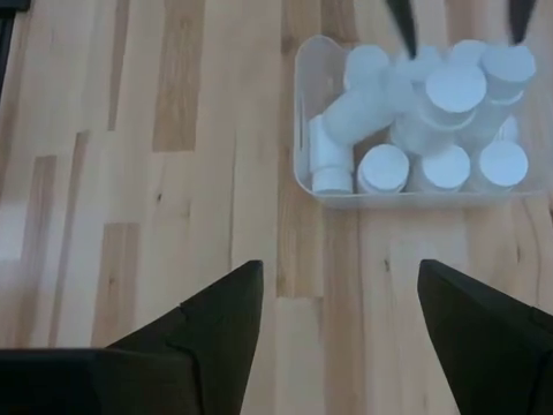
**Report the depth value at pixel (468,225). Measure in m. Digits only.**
0.331

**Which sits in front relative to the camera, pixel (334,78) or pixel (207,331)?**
pixel (207,331)

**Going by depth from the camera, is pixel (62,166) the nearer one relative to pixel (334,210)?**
nope

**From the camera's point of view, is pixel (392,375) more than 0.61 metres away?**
nope

